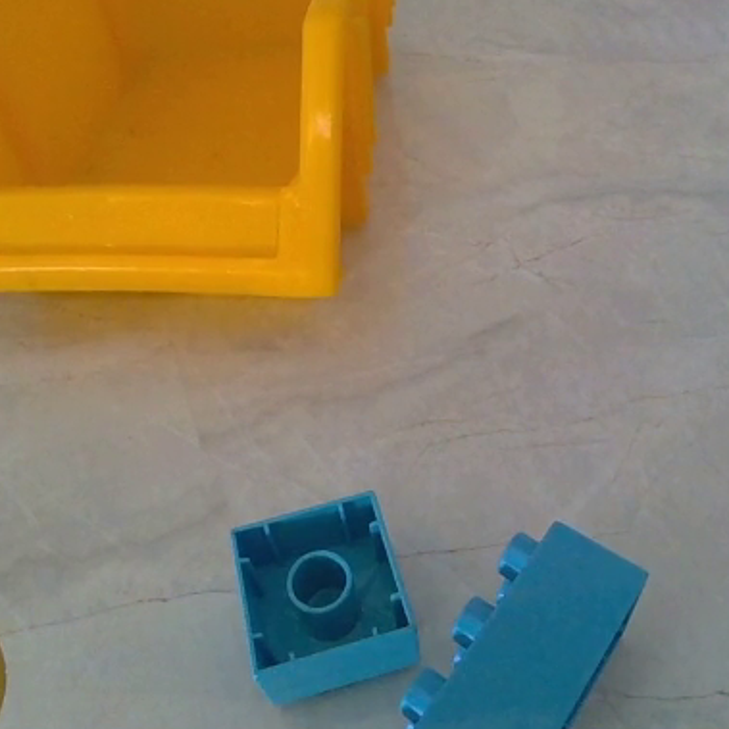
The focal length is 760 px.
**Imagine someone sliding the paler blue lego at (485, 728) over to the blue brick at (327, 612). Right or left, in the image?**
left

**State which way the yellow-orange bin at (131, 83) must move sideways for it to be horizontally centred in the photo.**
right

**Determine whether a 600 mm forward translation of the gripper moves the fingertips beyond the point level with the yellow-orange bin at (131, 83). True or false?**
true

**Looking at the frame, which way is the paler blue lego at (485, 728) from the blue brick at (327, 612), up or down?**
down

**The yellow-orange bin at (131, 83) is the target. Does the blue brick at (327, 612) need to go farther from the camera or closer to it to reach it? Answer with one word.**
farther

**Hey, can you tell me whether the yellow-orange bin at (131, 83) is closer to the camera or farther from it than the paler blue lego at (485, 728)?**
farther

